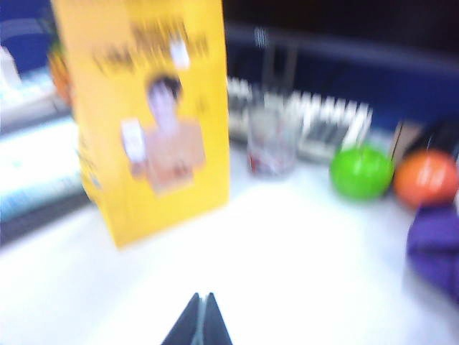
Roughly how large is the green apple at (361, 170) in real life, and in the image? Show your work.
Actual span ≈ 7.5 cm
Edge pixels: (356, 145), (368, 200)
Span in the image = √((368 − 356)² + (200 − 145)²) = 56 px
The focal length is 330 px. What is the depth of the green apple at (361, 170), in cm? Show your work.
Depth = focal length × actual span ÷ span in the image = 330 × 7.5 ÷ 56 = 44.2 cm
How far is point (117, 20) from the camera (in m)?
0.26
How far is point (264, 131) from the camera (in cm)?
45.8
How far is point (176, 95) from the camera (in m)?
0.32
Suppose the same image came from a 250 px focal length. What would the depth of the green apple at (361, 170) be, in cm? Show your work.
Depth = focal length × actual span ÷ span in the image = 250 × 7.5 ÷ 56 = 33.5 cm
